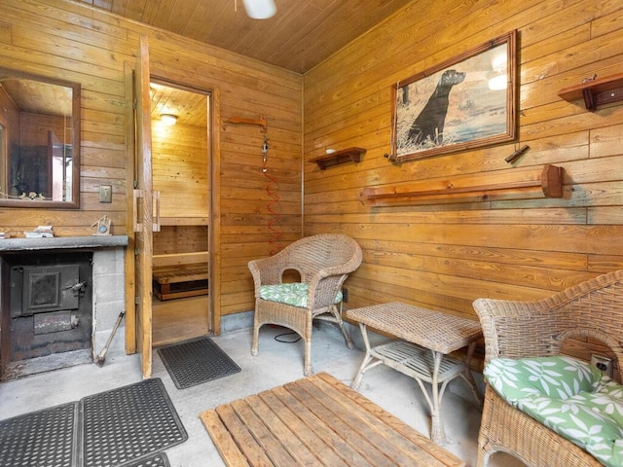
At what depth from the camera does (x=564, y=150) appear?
1507 mm

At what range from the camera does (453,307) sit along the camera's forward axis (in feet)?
6.47

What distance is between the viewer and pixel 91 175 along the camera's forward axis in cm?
231

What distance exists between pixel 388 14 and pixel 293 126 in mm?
1312

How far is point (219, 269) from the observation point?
2.87 metres

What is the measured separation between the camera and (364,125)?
2.61 metres

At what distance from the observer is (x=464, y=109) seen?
1.89 metres

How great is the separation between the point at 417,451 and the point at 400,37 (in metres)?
2.55

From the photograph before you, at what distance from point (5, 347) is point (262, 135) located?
8.18ft

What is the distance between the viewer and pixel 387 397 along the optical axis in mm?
1851

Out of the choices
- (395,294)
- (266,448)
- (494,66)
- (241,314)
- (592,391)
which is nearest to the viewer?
(592,391)

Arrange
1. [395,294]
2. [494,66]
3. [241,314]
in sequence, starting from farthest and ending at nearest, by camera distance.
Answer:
[241,314] → [395,294] → [494,66]

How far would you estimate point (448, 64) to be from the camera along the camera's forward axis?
6.46ft

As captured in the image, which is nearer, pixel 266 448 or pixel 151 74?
pixel 266 448

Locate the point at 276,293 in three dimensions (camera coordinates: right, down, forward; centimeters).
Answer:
(-26, 45, 238)

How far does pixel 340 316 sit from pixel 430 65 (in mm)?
1881

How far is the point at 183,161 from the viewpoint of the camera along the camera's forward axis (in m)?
4.83

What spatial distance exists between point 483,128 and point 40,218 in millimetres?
2872

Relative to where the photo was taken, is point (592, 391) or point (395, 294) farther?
point (395, 294)

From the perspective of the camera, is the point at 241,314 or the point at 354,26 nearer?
the point at 354,26

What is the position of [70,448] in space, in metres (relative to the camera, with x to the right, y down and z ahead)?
(-1.09, 0.97, 1.44)

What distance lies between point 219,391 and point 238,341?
0.83 meters

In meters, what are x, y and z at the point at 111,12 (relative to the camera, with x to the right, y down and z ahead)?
(-1.47, -1.63, 2.33)
